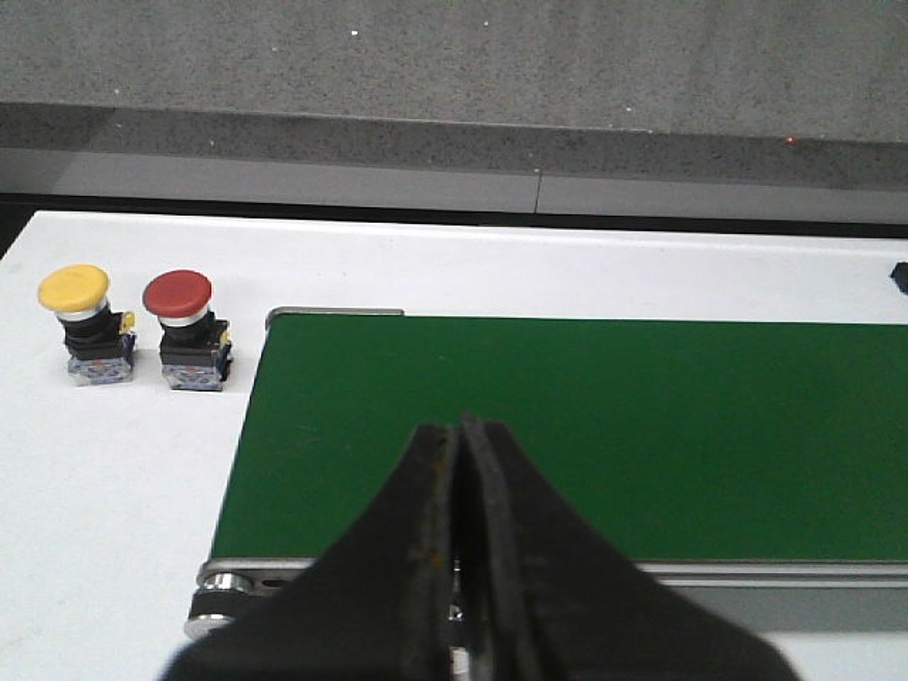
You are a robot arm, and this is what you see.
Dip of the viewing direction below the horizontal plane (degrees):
46
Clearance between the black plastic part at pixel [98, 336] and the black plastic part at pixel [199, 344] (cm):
2.8
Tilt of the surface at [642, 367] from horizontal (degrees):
0
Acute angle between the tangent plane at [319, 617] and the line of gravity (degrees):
48
